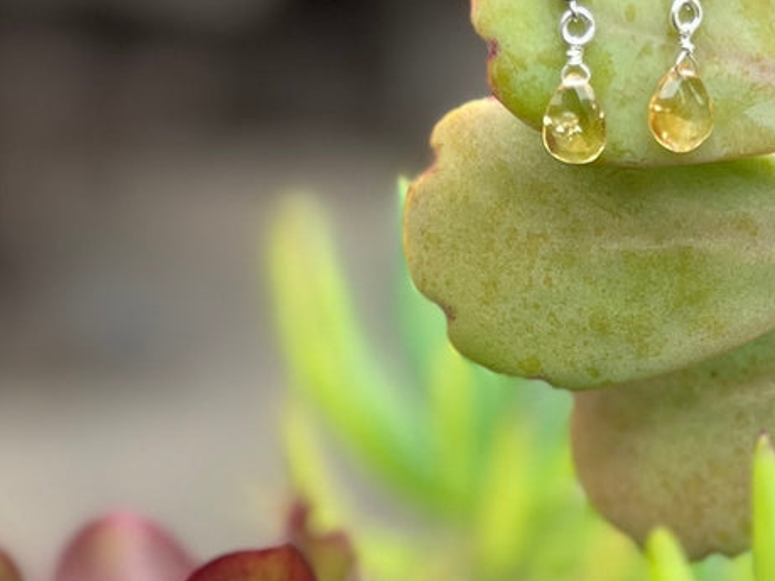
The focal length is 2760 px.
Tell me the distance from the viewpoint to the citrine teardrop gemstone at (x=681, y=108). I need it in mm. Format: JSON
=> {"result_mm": 299}
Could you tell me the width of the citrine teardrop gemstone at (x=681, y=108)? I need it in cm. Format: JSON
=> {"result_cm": 0.7}
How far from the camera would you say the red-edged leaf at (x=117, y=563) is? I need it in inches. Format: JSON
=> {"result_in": 14.1}
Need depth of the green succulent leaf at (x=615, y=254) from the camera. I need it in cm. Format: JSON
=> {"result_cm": 31.6}
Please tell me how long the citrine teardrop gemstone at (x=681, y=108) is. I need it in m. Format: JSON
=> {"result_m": 0.010}
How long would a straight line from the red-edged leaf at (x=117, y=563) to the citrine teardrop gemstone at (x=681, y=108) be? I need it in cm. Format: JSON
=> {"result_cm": 11.0}
